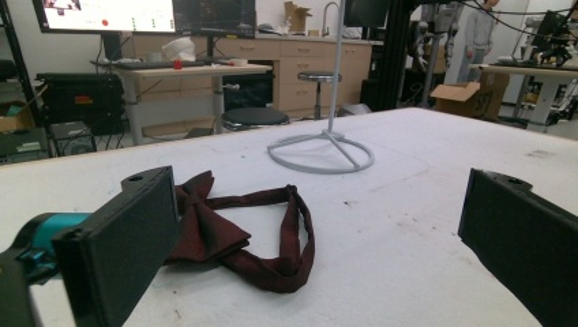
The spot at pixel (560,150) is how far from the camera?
0.4 meters
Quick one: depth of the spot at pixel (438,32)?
3.3 meters
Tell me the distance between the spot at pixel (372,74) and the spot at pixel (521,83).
2.4 meters
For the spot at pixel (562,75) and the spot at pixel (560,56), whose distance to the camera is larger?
the spot at pixel (560,56)
